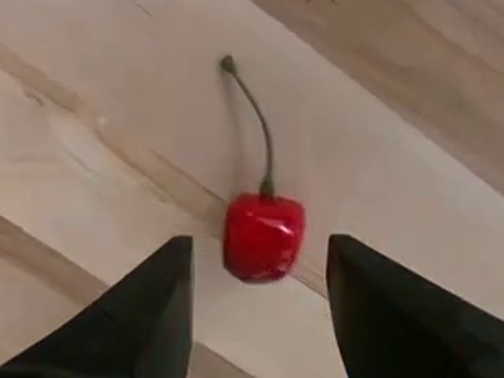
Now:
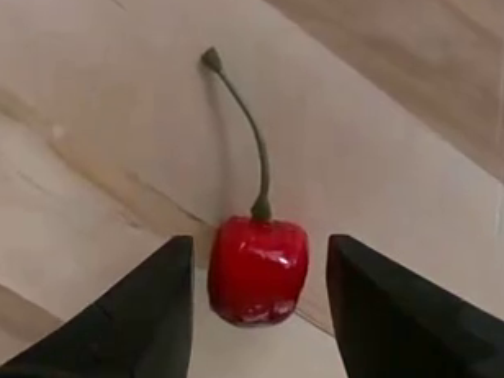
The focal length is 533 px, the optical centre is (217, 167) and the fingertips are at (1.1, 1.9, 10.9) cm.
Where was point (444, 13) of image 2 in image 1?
[418, 29]
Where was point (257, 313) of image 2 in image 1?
[261, 271]
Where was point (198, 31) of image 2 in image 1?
[217, 40]
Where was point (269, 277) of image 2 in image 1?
[271, 241]
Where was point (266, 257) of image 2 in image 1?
[269, 225]
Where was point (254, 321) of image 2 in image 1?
[258, 278]
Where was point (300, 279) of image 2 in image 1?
[297, 243]
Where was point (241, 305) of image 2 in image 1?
[248, 265]
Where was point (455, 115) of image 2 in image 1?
[428, 111]
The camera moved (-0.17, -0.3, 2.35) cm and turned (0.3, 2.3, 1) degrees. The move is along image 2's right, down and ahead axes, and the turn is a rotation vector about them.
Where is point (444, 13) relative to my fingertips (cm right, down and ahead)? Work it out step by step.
In image 1: (418, 29)
Lens distortion: small
Without the rotation = (418, 29) rotated by (-0.3, -2.3, -1) degrees = (391, 31)
Parallax in x = 391 − 444 = -53 px
Pixels from centre = 391 − 217 = 174 px
Depth = (focal length × move right − pixels from centre × move ahead) / parallax = (533 × (-0.17) − 174 × 2.35) / (-53) = (-90.61 − 408.9) / (-53) = -499.51 / (-53) = 9.4 cm
Right of the camera = (x − centre x) × depth / focal length = (444 − 217) × 9.4 / 533 = 4.0 cm
Down from the camera = (y − centre y) × depth / focal length = (13 − 167) × 9.4 / 533 = -2.7 cm
Offset = (right, down, depth) − fingertips = (4.0, -2.7, 9.4) − (1.1, 1.9, 10.9) = (2.9, -4.6, -1.5) cm
Between the fingers? no
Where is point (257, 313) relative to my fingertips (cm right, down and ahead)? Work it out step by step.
In image 1: (261, 271)
Lens distortion: small
Without the rotation = (261, 271) rotated by (-0.3, -2.3, -1) degrees = (241, 273)
Parallax in y = 273 − 313 = -40 px
Pixels from centre = 273 − 167 = 106 px
Depth = (focal length × move down − pixels from centre × move ahead) / parallax = (533 × (-0.3) − 106 × 2.35) / (-40) = (-159.9 − 249.1) / (-40) = -409 / (-40) = 10.2 cm
Right of the camera = (x − centre x) × depth / focal length = (257 − 217) × 10.2 / 533 = 0.8 cm
Down from the camera = (y − centre y) × depth / focal length = (313 − 167) × 10.2 / 533 = 2.8 cm
Offset = (right, down, depth) − fingertips = (0.8, 2.8, 10.2) − (1.1, 1.9, 10.9) = (-0.3, 0.9, -0.7) cm
Between the fingers? yes
